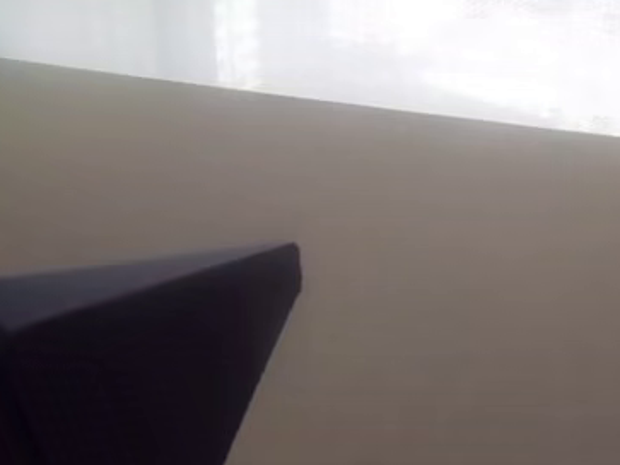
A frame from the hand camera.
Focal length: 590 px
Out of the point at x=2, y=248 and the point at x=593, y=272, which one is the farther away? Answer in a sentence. Of the two, the point at x=2, y=248 and the point at x=593, y=272, the farther is the point at x=2, y=248.
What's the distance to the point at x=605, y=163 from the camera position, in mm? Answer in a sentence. The point at x=605, y=163 is at a depth of 448 millimetres.
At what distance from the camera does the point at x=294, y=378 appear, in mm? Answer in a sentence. The distance between the lens and the point at x=294, y=378 is 281 millimetres.
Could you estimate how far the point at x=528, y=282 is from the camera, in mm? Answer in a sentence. Along the camera's viewing axis, the point at x=528, y=282 is 325 millimetres out.
